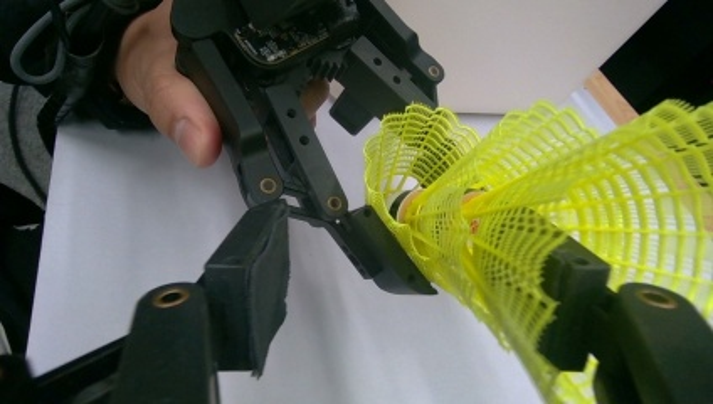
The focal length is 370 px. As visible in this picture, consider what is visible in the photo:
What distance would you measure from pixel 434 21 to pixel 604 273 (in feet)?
0.686

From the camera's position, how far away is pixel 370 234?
0.125 metres

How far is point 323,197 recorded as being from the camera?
12.3cm

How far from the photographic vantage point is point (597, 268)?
0.220 feet

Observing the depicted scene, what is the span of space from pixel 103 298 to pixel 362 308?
132 millimetres

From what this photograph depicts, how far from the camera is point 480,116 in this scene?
1.113ft

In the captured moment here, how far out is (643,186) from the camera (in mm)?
90

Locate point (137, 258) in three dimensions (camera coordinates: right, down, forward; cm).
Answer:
(-11.6, 3.0, 19.2)

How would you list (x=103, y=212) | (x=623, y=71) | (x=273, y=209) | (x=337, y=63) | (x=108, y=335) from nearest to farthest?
1. (x=273, y=209)
2. (x=337, y=63)
3. (x=108, y=335)
4. (x=103, y=212)
5. (x=623, y=71)

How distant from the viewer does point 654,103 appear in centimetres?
121.5

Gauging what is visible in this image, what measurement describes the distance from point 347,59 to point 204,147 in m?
0.065

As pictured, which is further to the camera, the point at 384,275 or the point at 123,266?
the point at 123,266

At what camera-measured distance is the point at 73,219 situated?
0.634 ft

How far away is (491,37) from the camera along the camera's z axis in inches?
10.00

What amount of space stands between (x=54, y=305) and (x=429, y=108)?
192 millimetres

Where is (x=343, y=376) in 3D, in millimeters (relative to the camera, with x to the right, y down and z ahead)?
(-6, 90, 189)

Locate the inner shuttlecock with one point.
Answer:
(587, 177)

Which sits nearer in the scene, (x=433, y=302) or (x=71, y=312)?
(x=71, y=312)
